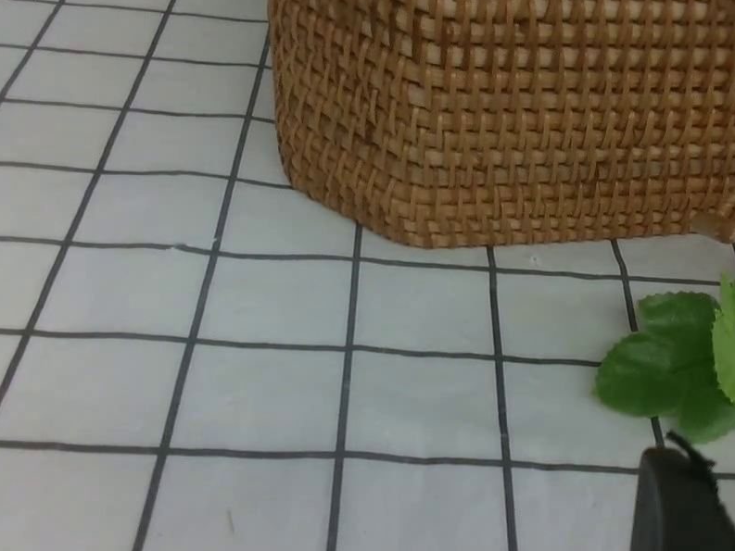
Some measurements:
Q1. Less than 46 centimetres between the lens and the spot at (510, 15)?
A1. yes

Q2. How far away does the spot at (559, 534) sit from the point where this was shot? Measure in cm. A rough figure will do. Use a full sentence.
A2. The spot at (559, 534) lies at roughly 22 centimetres from the camera.

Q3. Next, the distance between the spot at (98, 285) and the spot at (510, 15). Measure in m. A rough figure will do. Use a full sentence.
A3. The direct distance between the spot at (98, 285) and the spot at (510, 15) works out to 0.16 metres.

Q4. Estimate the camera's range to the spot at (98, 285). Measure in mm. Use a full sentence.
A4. The range from the camera to the spot at (98, 285) is 283 millimetres.

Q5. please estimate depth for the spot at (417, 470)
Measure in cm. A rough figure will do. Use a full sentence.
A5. From where the picture was taken, the spot at (417, 470) is about 24 centimetres away.

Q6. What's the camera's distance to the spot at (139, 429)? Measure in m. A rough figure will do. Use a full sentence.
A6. The spot at (139, 429) lies at roughly 0.24 metres from the camera.

